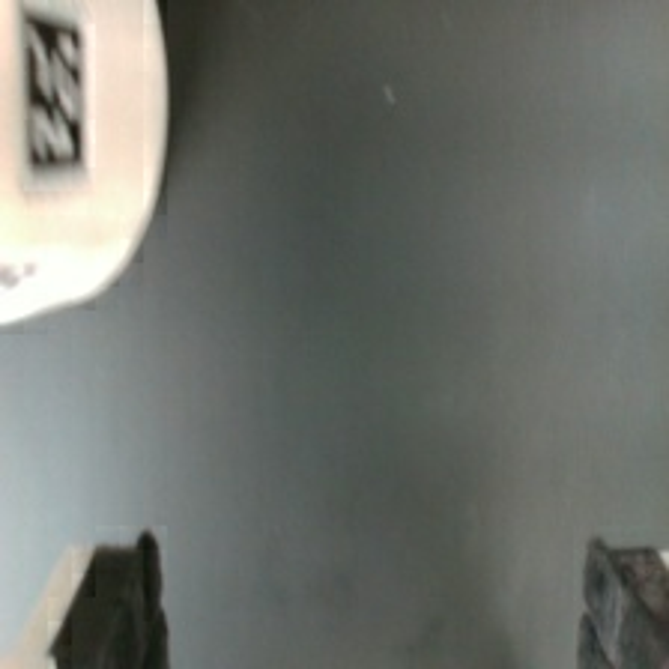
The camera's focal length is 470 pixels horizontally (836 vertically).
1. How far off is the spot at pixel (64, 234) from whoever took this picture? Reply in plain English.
The z-distance from the camera to the spot at pixel (64, 234) is 13.0cm.
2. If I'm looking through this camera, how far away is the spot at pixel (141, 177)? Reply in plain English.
Measured from the camera, the spot at pixel (141, 177) is 15.9cm away.
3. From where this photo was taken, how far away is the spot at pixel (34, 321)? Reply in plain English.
The z-distance from the camera to the spot at pixel (34, 321) is 17.7cm.
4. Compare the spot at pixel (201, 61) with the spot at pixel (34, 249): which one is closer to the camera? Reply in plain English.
Between the spot at pixel (201, 61) and the spot at pixel (34, 249), the lens is nearest to the spot at pixel (34, 249).
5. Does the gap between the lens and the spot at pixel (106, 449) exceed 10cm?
yes
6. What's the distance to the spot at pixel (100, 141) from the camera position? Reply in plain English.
Along the camera's viewing axis, the spot at pixel (100, 141) is 13.5cm out.
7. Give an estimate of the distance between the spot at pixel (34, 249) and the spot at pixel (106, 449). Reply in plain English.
The real-world distance between the spot at pixel (34, 249) and the spot at pixel (106, 449) is approximately 7.6cm.
